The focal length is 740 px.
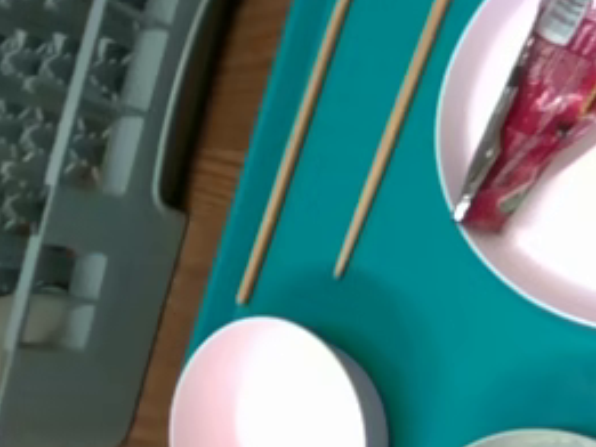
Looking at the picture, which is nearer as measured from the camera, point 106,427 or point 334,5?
point 334,5

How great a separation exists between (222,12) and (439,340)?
0.247 meters

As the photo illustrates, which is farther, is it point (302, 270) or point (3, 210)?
point (3, 210)

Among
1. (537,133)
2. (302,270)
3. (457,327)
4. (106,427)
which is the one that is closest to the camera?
(537,133)

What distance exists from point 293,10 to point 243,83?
2.27 inches

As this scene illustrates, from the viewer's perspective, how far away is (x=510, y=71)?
1.179 ft

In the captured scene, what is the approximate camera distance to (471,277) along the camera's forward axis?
0.361 m

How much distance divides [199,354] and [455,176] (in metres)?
0.158

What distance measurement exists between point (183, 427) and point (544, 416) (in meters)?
0.181

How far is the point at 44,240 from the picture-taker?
1.300ft

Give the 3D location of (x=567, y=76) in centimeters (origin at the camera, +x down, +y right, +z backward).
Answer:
(-6.2, 11.4, -32.8)

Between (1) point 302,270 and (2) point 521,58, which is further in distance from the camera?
(1) point 302,270

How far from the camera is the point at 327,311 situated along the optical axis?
15.82 inches

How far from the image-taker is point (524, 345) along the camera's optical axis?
0.342m

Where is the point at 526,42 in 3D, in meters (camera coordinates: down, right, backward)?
(-0.080, 0.100, -0.339)

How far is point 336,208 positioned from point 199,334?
0.358ft

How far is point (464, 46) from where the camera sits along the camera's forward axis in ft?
1.181

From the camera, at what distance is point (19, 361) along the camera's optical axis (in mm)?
399

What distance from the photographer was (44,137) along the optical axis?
1.740ft

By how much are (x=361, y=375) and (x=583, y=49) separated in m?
0.175

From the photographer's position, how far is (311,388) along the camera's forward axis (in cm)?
37.2

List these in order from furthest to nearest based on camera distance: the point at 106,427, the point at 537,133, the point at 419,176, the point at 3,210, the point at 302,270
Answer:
the point at 3,210 → the point at 106,427 → the point at 302,270 → the point at 419,176 → the point at 537,133

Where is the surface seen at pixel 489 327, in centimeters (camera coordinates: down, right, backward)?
(4.9, 8.9, -35.2)
